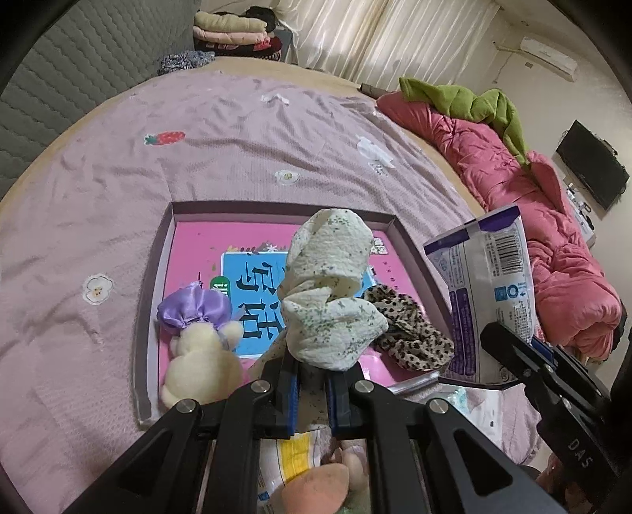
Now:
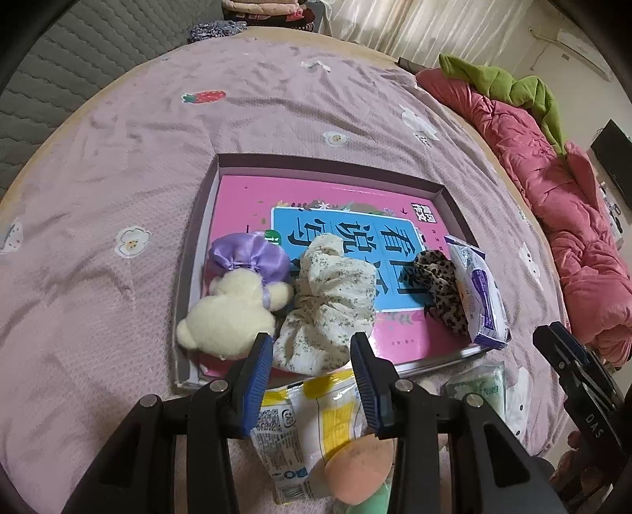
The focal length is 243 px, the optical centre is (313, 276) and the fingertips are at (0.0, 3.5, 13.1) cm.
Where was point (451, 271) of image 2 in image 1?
[399, 307]
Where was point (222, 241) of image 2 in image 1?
[169, 301]
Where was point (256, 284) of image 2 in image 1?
[211, 332]
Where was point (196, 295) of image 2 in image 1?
[154, 349]
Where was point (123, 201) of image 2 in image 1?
[89, 249]
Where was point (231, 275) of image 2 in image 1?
[188, 331]
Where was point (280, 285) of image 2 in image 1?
[231, 325]
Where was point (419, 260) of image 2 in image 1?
[365, 296]
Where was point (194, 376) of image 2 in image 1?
[155, 414]
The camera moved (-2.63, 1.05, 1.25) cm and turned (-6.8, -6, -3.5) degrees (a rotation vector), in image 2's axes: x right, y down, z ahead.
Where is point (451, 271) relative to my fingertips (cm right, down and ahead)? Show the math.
Same point in image 1: (399, 307)
Lens distortion: too large to triangulate
Depth by eye ≈ 20.6 cm
Right of the camera ≈ 13.2 cm
Down from the camera ≈ -0.6 cm
From the fingertips = (right, down, depth) - fingertips = (13.2, -0.6, 20.6) - (0.0, 3.5, 13.1) = (13.2, -4.1, 7.5) cm
Between the fingers? no
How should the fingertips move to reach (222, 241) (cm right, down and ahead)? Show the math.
Same point in image 1: (169, 301)
Lens distortion: too large to triangulate
Depth by eye ≈ 16.8 cm
Right of the camera ≈ -6.7 cm
Down from the camera ≈ -2.6 cm
From the fingertips = (right, down, depth) - fingertips = (-6.7, -2.6, 16.8) - (0.0, 3.5, 13.1) = (-6.7, -6.1, 3.7) cm
Between the fingers? no
